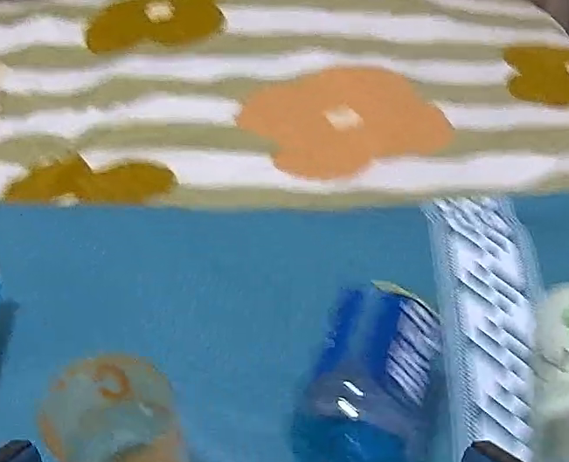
camera proximity the surface at column 476, row 288 vs the surface at column 334, row 362 ... The surface at column 334, row 362.
camera proximity the surface at column 491, row 115 vs the surface at column 480, row 403 ... The surface at column 480, row 403.
camera proximity the surface at column 336, row 447 vs the surface at column 197, row 381 ... The surface at column 336, row 447.
the surface at column 197, row 381 to the surface at column 476, row 288 straight line ... 7.5 in.
distance camera to the surface at column 0, row 12 ... 47.7 in.
est. distance the surface at column 336, row 447 to the surface at column 334, row 362 ... 1.6 in.
